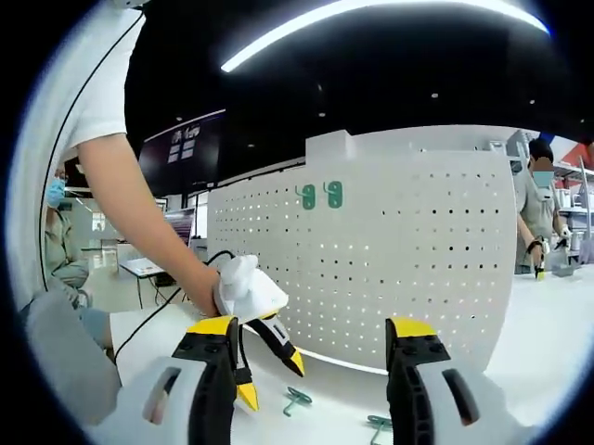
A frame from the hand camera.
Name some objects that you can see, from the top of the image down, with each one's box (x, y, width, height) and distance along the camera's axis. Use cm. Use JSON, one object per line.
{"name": "black television screen", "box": [139, 110, 86, 87], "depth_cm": 68.7}
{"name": "white pegboard", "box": [208, 152, 308, 217], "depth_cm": 23.9}
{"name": "green metal hook", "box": [323, 181, 20, 28], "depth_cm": 32.0}
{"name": "green metal hook", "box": [295, 184, 21, 26], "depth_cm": 34.7}

